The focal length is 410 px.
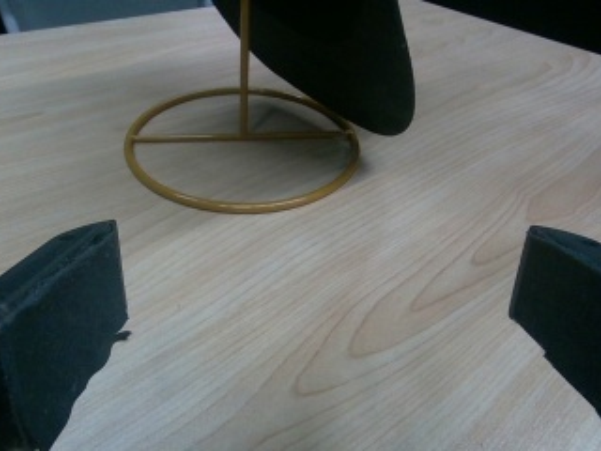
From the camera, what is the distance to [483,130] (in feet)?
1.068

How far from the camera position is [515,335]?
0.180 m

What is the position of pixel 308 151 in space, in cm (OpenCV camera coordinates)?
(0.5, -5.0, 27.7)

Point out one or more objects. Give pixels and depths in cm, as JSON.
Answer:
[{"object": "thin gold stand", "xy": [243, 149], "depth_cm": 27.2}]

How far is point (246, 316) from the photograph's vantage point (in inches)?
6.85

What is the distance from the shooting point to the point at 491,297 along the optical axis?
0.640 feet

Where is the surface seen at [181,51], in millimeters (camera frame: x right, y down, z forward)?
(-120, -175, 402)

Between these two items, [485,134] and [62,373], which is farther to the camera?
[485,134]

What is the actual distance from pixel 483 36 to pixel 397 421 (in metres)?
0.516

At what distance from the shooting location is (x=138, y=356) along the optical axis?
15.5 centimetres

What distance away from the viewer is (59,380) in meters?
0.065

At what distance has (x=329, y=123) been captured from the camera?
1.011 feet

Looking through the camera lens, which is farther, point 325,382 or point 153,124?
point 153,124

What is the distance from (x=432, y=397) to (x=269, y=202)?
0.410 ft

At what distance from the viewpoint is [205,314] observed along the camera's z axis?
17.3 cm

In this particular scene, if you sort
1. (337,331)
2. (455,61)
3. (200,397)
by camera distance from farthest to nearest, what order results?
(455,61)
(337,331)
(200,397)

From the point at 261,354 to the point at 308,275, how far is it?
0.156 feet
